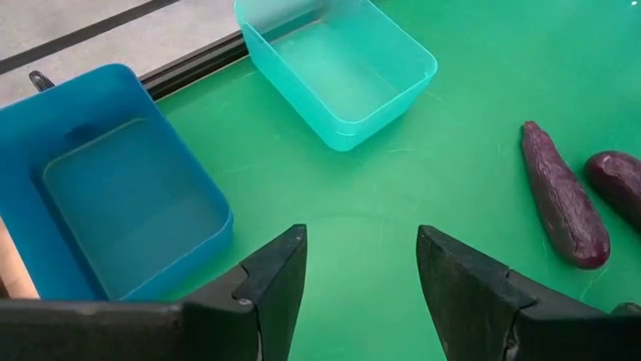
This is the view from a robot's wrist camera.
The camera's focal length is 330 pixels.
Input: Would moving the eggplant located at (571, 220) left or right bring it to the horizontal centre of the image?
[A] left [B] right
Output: [A]
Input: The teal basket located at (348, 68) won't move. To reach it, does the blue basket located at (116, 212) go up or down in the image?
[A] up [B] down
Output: [A]
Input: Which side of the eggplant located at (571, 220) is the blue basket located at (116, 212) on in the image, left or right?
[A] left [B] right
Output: [A]
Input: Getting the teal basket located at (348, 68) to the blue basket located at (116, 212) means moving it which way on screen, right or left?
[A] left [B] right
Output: [A]
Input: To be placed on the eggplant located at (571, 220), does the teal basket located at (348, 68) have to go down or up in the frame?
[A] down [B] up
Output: [A]
